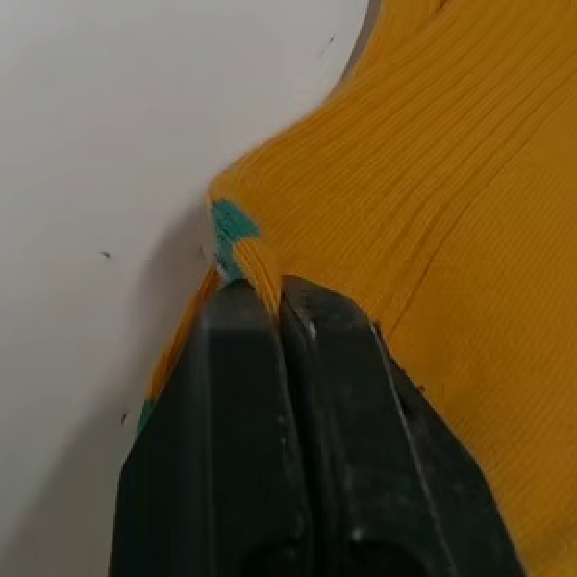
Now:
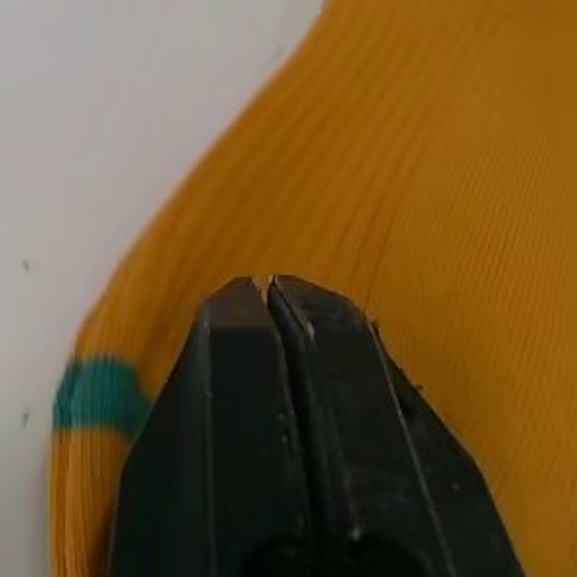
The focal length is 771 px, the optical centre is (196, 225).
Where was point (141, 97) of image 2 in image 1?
[207, 75]
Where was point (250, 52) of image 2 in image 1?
[308, 38]
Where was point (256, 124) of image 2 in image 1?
[342, 134]
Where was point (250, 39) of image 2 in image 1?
[306, 22]
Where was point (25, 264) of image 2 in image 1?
[115, 254]
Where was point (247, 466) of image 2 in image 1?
on the gripper
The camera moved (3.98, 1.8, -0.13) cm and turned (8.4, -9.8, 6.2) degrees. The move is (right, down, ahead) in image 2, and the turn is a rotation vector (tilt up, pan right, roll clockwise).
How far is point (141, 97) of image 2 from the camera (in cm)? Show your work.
In image 1: (207, 75)
Lens distortion: small
Corrected for the turn = (207, 75) rotated by (-8.4, 9.8, -6.2) degrees = (329, 181)
Disparity in x = 329 − 141 = 188 px
Pixels from centre = 329 − 196 = 133 px
Depth = (focal length × move right − pixels from centre × move ahead) ÷ disparity = (771 × 3.98 − 133 × (-0.13)) ÷ 188 = (3068.58 − (-17.29)) ÷ 188 = 3085.87 ÷ 188 = 16.4 cm
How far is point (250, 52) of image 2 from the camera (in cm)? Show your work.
In image 1: (308, 38)
Lens distortion: small
Corrected for the turn = (308, 38) rotated by (-8.4, 9.8, -6.2) degrees = (427, 131)
Disparity in x = 427 − 250 = 177 px
Pixels from centre = 427 − 196 = 231 px
Depth = (focal length × move right − pixels from centre × move ahead) ÷ disparity = (771 × 3.98 − 231 × (-0.13)) ÷ 177 = (3068.58 − (-30.03)) ÷ 177 = 3098.61 ÷ 177 = 17.5 cm
